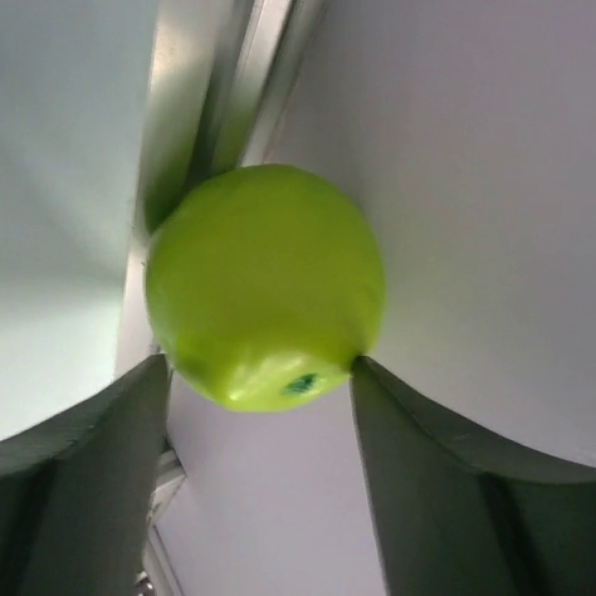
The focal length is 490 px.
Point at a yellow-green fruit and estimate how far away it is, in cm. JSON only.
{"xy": [265, 287], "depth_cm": 12.9}
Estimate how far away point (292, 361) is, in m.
0.132
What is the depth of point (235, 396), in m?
0.139
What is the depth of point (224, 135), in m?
0.143
